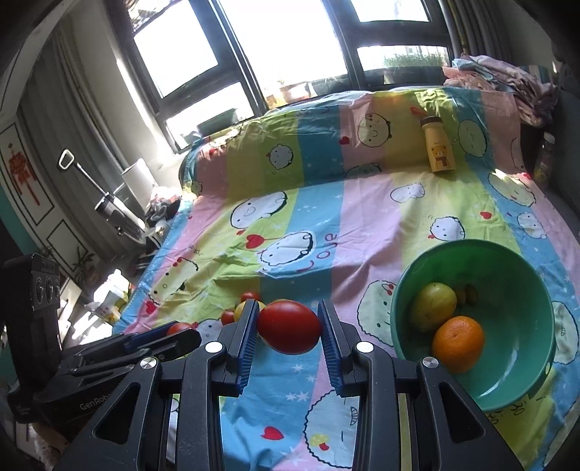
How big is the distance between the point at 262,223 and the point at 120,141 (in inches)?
54.67

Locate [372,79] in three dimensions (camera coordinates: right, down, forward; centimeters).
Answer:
(47.1, -94.2, 92.3)

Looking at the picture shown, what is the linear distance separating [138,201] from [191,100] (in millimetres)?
696

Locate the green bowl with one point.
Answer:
(508, 384)

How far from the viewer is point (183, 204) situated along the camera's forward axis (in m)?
0.696

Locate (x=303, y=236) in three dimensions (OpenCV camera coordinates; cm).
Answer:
(2.9, -2.3, 42.6)

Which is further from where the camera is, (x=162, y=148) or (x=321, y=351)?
(x=162, y=148)

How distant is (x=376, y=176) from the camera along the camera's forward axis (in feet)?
1.667

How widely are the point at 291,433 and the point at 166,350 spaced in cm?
17.9

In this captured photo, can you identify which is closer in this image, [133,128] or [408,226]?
[408,226]

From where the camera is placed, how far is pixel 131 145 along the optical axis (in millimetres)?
1113

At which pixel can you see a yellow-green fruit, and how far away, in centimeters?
(433,306), 20.4 centimeters

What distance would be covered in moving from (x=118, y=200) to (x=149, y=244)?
0.398 meters

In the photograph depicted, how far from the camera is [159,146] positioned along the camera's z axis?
117.4 cm

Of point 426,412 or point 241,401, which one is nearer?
point 426,412

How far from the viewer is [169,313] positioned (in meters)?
0.415

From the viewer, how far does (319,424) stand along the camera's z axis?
0.191 meters

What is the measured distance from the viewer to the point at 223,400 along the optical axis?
0.246m

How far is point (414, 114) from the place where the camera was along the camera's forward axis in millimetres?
438
